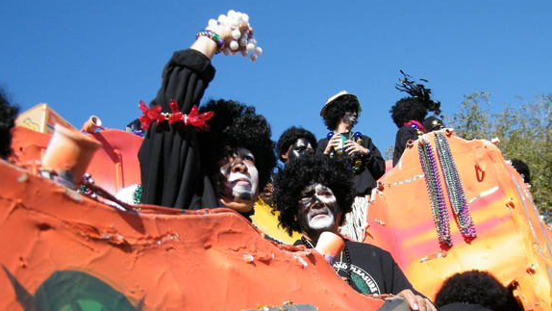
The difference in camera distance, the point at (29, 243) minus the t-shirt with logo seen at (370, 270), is -1.31m.
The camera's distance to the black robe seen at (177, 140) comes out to 2.26m.
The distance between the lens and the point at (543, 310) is 3.56m.
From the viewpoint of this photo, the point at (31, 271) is 1.27m away.
